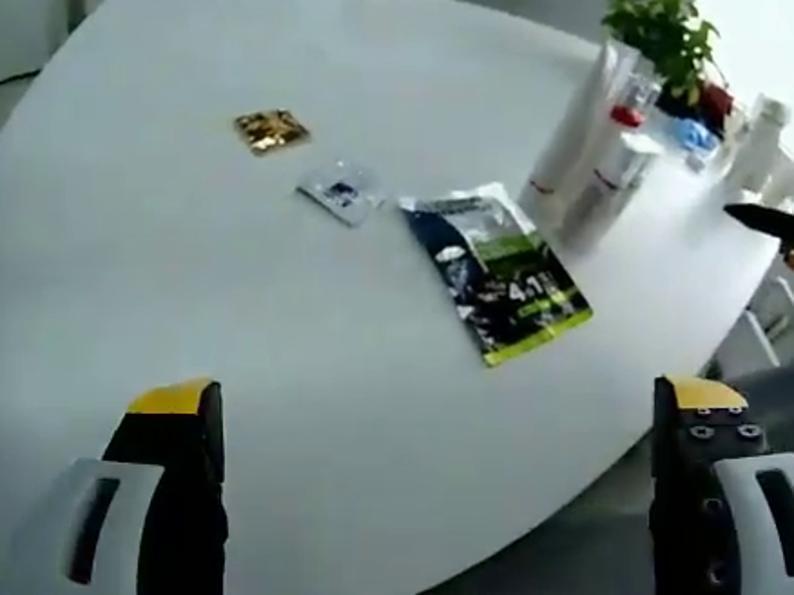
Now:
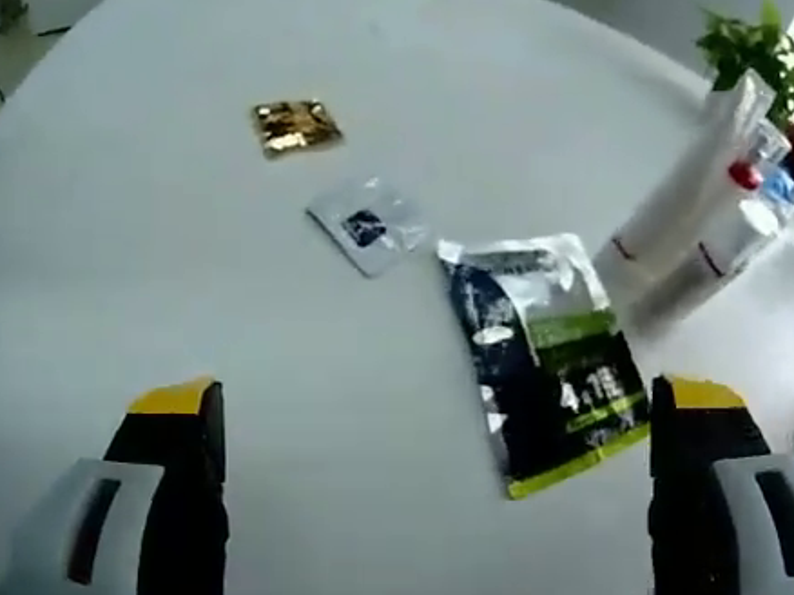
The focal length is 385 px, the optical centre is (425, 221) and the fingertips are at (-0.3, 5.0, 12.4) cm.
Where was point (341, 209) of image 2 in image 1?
[322, 183]
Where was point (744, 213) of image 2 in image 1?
[625, 141]
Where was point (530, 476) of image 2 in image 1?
[500, 348]
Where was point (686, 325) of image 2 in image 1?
[604, 240]
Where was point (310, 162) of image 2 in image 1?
[288, 155]
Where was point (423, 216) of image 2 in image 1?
[382, 184]
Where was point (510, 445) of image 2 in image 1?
[479, 327]
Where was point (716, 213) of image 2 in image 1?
[606, 147]
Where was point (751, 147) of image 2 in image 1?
[627, 95]
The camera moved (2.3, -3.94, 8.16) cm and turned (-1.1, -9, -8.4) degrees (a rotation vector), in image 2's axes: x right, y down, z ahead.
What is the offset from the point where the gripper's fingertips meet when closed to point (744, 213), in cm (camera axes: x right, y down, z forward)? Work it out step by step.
Same point in image 1: (625, 141)
Lens distortion: too large to triangulate
Estimated depth ≈ 17.1 cm
Right of the camera ≈ 19.0 cm
Down from the camera ≈ -0.5 cm
From the fingertips = (right, down, depth) - fingertips = (19.0, -0.5, 17.1) - (-0.3, 5.0, 12.4) = (19.3, -5.5, 4.7) cm
Between the fingers? no
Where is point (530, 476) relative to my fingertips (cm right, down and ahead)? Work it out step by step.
Same point in image 1: (500, 348)
Lens distortion: too large to triangulate
Estimated depth ≈ 16.2 cm
Right of the camera ≈ 5.4 cm
Down from the camera ≈ 13.2 cm
From the fingertips = (right, down, depth) - fingertips = (5.4, 13.2, 16.2) - (-0.3, 5.0, 12.4) = (5.7, 8.2, 3.8) cm
Between the fingers? no
